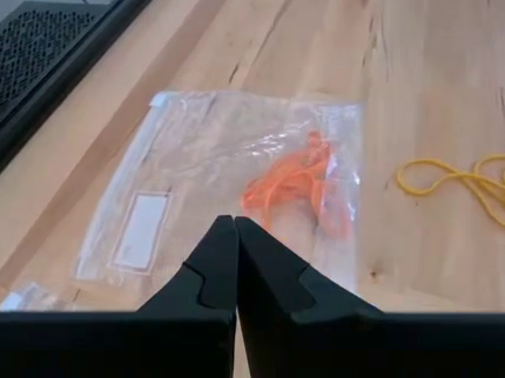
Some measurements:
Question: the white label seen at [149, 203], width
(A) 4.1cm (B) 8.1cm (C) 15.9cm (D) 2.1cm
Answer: (D)

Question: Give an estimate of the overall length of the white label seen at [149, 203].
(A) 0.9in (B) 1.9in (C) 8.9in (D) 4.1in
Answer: (B)

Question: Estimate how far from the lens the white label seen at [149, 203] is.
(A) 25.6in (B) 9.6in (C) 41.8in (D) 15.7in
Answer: (B)

